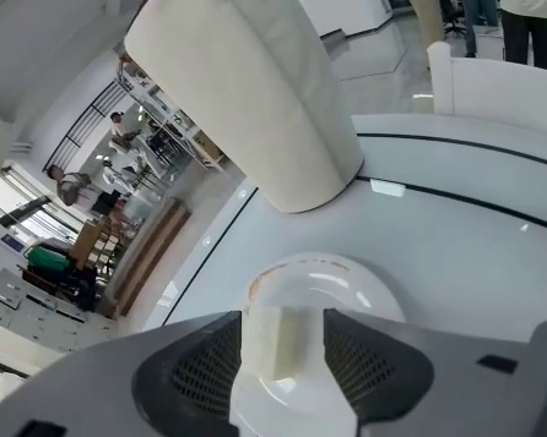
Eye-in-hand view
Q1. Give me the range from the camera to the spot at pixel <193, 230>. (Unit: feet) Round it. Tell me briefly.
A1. About 7 ft.

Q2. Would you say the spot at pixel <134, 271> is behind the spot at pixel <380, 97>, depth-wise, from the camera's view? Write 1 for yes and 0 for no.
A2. 1

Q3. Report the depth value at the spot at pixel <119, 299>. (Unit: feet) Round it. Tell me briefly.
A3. It's about 7 ft away.

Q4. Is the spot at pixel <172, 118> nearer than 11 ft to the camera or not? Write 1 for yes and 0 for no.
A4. 1

